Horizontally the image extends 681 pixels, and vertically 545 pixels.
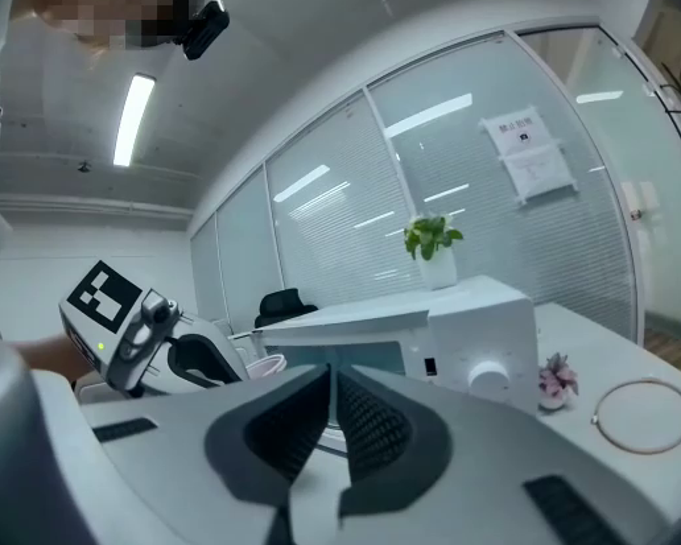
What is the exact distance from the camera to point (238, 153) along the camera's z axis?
1.92m

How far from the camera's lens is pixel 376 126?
108.0 centimetres

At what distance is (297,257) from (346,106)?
1.19m

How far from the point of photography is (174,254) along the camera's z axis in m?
2.63

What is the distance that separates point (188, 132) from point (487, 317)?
11.772ft

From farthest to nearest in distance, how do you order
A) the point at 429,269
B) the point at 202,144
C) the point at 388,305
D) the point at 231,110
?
the point at 202,144 → the point at 231,110 → the point at 429,269 → the point at 388,305

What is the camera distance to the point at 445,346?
168 millimetres

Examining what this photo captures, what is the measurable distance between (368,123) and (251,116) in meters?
1.61

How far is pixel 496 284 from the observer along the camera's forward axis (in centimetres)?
22.6

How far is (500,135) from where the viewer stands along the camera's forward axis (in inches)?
28.32

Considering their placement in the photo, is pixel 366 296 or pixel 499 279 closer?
pixel 499 279

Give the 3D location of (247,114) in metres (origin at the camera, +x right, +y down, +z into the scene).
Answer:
(-1.106, -1.881, 1.846)

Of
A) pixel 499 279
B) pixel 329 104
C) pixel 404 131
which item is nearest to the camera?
pixel 499 279

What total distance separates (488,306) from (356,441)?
0.480 ft

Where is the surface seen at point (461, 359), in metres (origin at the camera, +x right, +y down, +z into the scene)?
(0.111, 0.081, 0.160)

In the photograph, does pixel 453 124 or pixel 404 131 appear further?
pixel 404 131

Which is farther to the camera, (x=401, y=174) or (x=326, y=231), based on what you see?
(x=326, y=231)

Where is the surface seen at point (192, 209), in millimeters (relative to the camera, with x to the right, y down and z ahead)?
(-2432, -1028, 2715)

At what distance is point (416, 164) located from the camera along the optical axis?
977 millimetres

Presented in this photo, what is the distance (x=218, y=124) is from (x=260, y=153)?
1366 millimetres

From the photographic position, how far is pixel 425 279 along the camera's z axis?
353 millimetres

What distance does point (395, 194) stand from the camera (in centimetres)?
105.2

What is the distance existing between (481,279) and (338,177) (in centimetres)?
116.2
